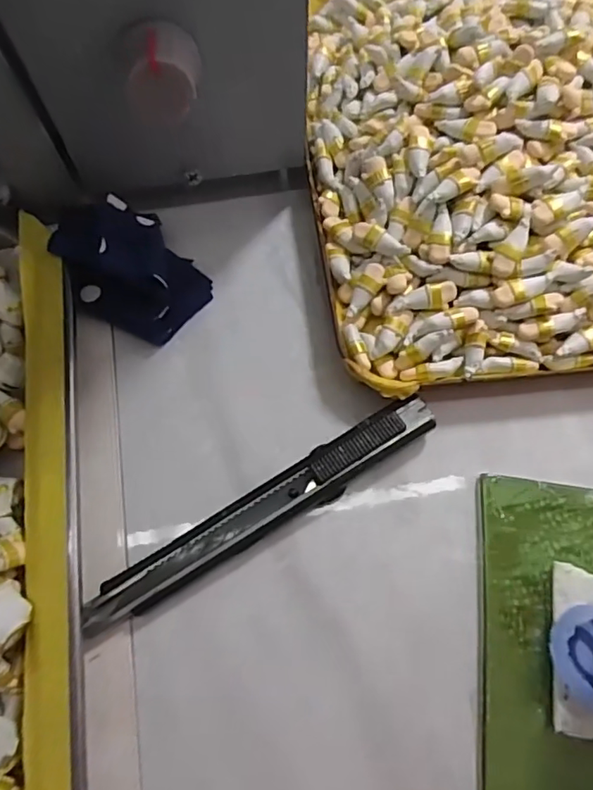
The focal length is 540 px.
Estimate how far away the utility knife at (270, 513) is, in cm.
18.3
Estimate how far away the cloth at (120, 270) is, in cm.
20.3
